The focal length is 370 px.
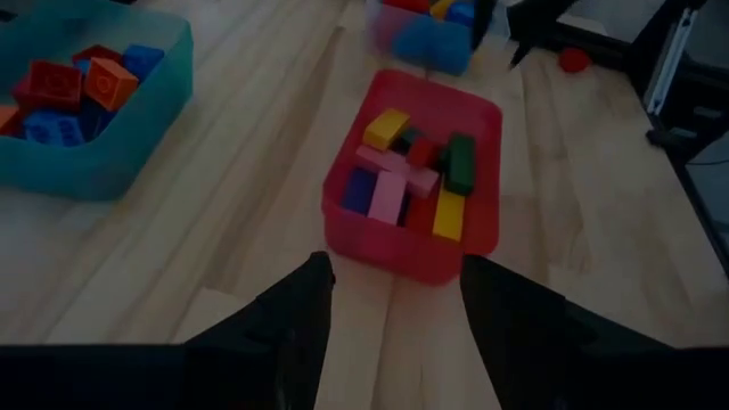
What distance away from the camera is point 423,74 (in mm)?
489

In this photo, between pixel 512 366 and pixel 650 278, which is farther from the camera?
pixel 650 278

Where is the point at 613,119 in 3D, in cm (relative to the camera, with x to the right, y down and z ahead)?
(34.6, -12.6, 51.3)

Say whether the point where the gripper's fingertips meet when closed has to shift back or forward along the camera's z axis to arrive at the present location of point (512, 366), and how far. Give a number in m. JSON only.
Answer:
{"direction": "back", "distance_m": 0.032}

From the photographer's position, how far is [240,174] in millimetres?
329

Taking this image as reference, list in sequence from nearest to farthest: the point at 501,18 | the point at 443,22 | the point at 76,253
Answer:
the point at 76,253 < the point at 443,22 < the point at 501,18

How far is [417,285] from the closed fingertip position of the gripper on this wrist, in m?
0.194

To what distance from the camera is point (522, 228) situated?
355 millimetres

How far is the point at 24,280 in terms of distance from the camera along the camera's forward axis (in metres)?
0.241

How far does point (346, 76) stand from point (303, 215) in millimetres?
218

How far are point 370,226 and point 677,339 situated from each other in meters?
0.287

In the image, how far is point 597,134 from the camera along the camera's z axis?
48.1cm

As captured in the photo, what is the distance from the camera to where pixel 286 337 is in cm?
6.2

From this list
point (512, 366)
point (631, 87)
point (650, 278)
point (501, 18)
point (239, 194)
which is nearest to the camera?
point (512, 366)

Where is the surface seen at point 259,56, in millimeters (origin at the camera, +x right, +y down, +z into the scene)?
(-130, -184, 444)

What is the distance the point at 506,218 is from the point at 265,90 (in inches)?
11.36

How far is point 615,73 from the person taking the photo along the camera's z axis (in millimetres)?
601

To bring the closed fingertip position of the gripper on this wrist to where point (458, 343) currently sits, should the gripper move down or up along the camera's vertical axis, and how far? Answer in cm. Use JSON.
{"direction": "down", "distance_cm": 8.1}

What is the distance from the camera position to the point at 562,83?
54.7 centimetres

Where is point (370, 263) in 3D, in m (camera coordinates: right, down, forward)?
(0.003, 0.044, 0.293)

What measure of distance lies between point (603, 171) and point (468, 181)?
216 mm

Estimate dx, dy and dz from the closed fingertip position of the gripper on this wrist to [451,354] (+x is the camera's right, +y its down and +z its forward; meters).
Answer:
(0.051, 0.087, 0.157)

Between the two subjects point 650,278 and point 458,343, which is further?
point 650,278

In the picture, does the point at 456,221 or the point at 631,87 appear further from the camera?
the point at 631,87

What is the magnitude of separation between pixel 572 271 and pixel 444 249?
16.4 cm

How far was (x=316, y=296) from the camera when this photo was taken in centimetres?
8.1

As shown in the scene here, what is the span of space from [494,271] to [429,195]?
9.66 inches
